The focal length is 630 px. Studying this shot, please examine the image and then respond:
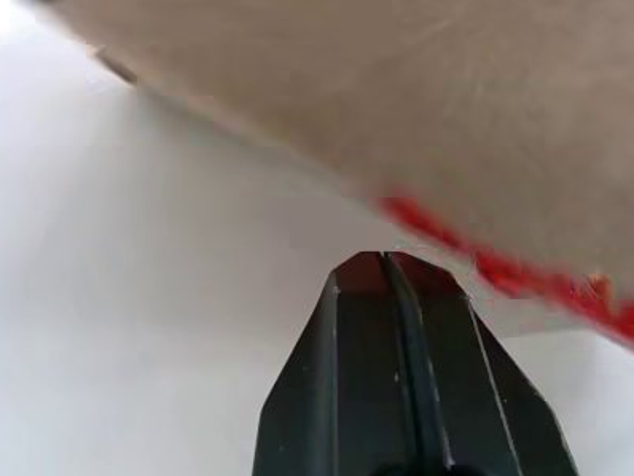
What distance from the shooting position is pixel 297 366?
7.0cm

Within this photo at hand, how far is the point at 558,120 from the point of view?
0.073 metres

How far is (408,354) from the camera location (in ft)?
0.222

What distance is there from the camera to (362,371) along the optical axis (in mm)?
65

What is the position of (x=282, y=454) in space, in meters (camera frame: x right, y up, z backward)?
(-0.003, -0.021, -0.060)

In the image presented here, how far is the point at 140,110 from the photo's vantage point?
139mm

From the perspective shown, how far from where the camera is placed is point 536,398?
0.065 m

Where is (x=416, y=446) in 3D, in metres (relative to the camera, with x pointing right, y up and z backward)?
(0.009, -0.020, -0.059)

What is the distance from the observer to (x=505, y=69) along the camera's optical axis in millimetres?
70

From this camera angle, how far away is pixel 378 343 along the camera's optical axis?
0.068m

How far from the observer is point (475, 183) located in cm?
7.5
